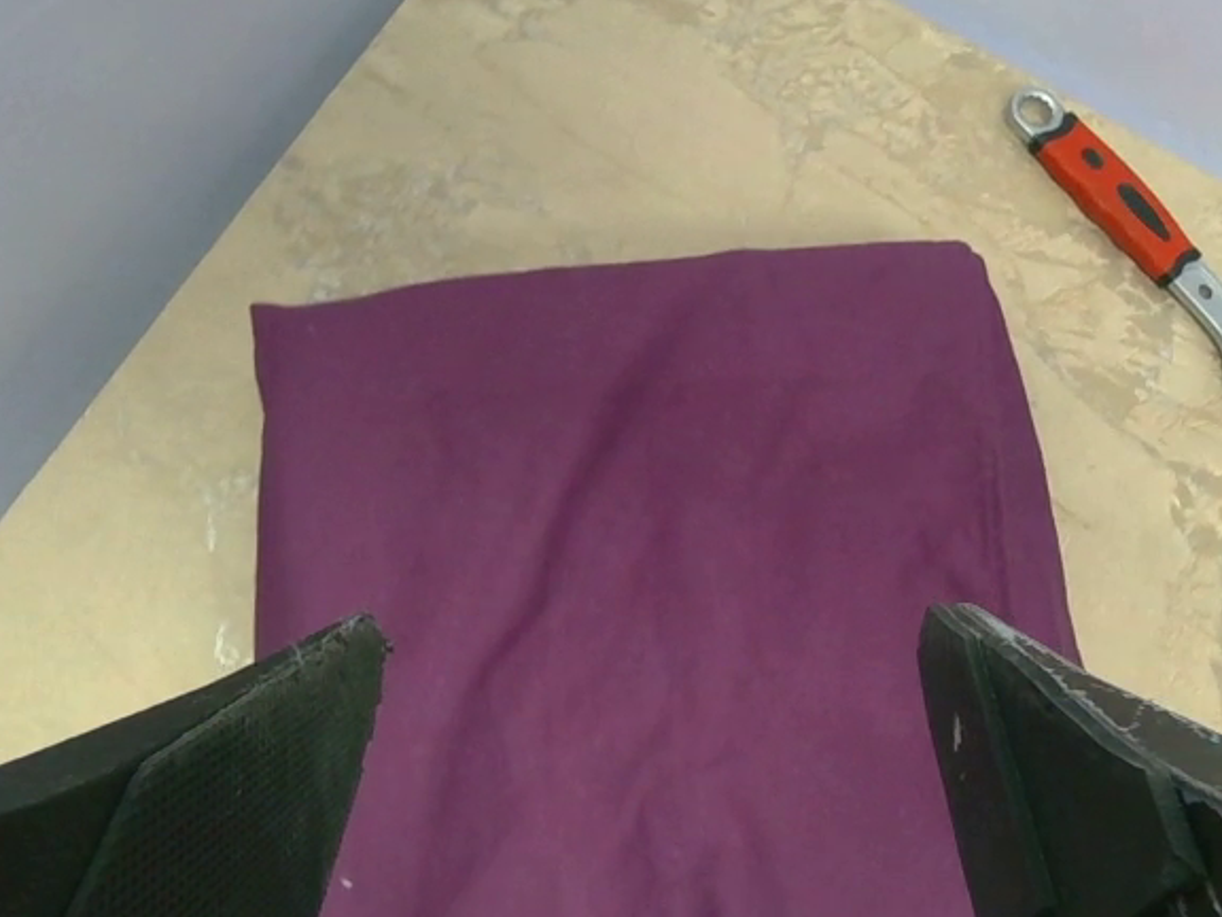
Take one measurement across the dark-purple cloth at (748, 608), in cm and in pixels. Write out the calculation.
Actual size ~ 30.9 cm
Edges: (257, 612), (1065, 607)
Apparent size = sqrt((1065 - 257)**2 + (612 - 607)**2) = 808 px
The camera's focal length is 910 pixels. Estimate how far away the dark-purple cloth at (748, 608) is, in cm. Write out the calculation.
Depth = focal length * actual size / apparent size = 910 * 30.9 / 808 = 34.8 cm
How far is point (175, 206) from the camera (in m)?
0.419
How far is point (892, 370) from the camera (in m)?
0.385
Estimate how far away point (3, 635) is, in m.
0.368
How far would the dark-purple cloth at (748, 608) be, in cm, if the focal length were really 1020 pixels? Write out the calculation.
Depth = focal length * actual size / apparent size = 1020 * 30.9 / 808 = 39.0 cm
